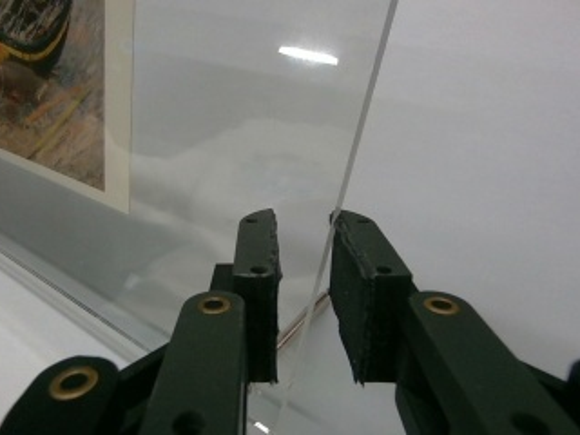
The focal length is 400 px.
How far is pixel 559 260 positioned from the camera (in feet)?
0.624

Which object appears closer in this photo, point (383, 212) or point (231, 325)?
point (231, 325)

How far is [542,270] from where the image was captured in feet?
0.613

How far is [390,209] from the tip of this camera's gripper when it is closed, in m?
0.116

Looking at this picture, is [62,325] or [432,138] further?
[432,138]

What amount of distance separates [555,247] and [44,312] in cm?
25.3

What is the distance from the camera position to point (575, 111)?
0.262m

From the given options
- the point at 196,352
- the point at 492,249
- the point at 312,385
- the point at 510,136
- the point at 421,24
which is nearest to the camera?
the point at 196,352

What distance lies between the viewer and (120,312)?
189 millimetres

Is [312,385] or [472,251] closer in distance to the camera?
[312,385]

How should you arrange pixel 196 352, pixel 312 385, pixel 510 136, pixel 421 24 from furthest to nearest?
pixel 421 24 → pixel 510 136 → pixel 312 385 → pixel 196 352

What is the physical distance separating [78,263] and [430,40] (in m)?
0.315

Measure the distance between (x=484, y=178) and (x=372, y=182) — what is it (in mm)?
63

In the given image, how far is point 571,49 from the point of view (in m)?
0.309

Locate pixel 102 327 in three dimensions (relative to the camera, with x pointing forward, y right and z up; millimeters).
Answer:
(184, -90, -53)

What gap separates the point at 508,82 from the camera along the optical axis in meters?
0.287

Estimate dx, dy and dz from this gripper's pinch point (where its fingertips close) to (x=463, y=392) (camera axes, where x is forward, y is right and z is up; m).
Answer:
(-0.061, 0.019, -0.016)

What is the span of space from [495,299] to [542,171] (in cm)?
9.6

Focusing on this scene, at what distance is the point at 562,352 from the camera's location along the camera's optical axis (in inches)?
6.38

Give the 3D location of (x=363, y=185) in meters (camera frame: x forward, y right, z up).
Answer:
(0.229, 0.042, 0.018)

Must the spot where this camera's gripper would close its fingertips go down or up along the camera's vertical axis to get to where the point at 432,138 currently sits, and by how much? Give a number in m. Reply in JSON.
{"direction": "up", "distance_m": 0.056}

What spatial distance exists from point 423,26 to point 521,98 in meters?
0.123

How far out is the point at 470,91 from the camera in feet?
0.928

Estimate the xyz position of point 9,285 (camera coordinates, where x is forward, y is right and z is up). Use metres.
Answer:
(0.203, -0.151, -0.037)

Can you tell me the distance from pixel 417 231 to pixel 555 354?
76 millimetres

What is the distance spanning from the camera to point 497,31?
33.5cm

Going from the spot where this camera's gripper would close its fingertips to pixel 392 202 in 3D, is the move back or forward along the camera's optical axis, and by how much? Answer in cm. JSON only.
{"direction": "forward", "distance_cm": 10.7}
